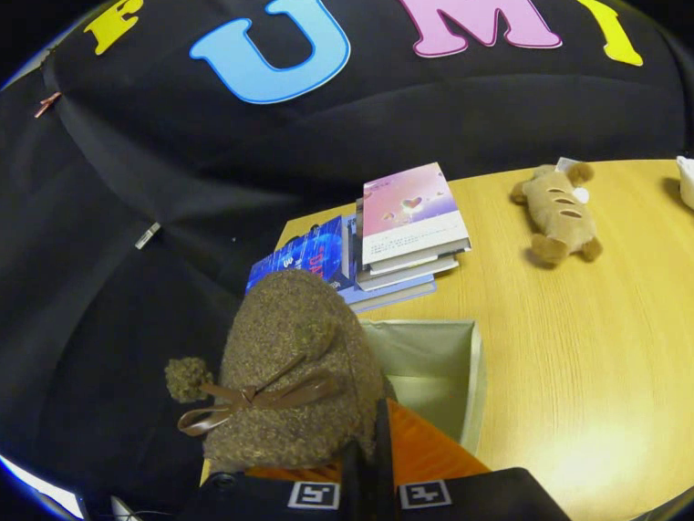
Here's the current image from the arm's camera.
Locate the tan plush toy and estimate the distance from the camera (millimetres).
(560, 214), 365 mm
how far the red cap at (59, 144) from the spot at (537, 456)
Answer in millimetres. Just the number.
No red cap in this image
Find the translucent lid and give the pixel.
Not in this picture
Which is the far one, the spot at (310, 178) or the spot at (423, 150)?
spot at (310, 178)
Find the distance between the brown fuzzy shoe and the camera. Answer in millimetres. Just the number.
123
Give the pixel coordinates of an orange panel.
(431, 451)
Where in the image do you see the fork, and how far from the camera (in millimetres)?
Not in this picture
